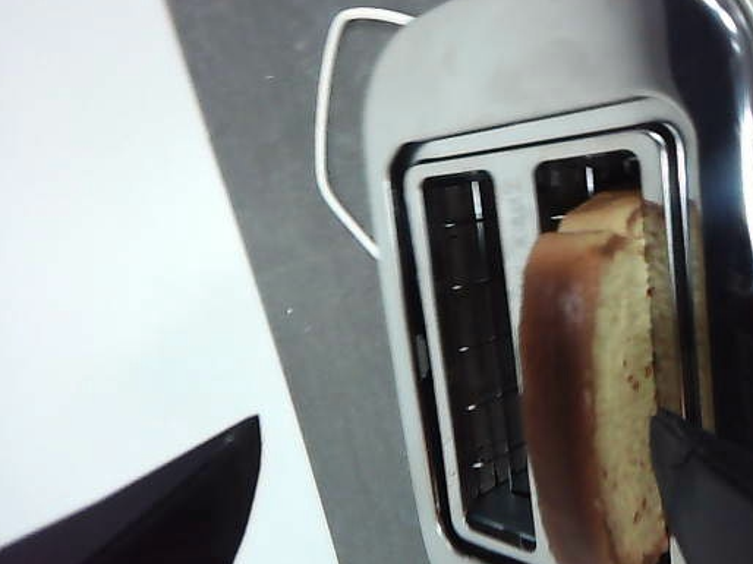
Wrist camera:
The along-axis distance from the fingertips to the toaster at (x=684, y=78) works out to 6.4 centimeters.
In the eye-in-hand camera, the up/down gap between the gripper's aim and the toaster at (x=684, y=78) is 6.5 centimeters up.
Aligning the TCP with the toaster at (x=684, y=78) requires a shift to the right.
